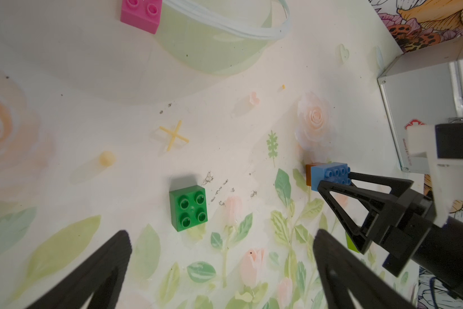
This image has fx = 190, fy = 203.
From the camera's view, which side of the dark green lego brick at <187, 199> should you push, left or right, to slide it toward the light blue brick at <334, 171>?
Left

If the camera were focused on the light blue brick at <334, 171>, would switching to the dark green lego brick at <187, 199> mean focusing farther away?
No

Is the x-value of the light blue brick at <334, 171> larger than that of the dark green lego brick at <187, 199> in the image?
Yes

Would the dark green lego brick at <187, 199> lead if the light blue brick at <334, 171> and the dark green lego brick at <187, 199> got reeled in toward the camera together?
Yes

